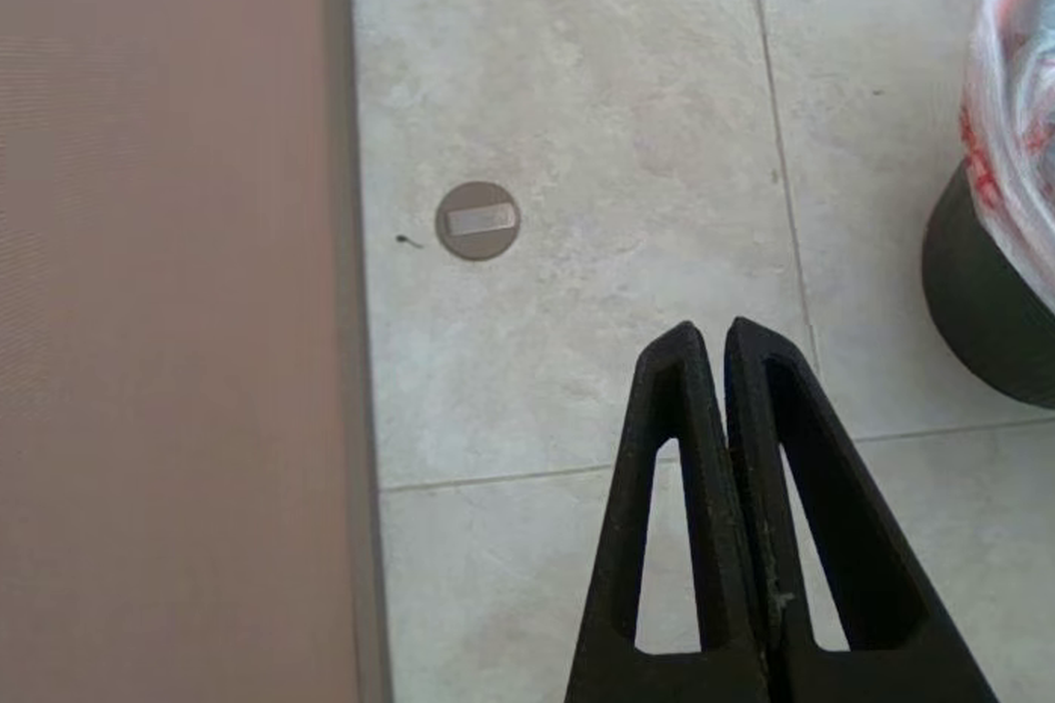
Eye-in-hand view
(1) Tell me the x, y and z of the small round metal floor plug as seen from the camera, in meters, with x right, y up, z forward.
Solution: (-0.103, 0.126, 0.702)
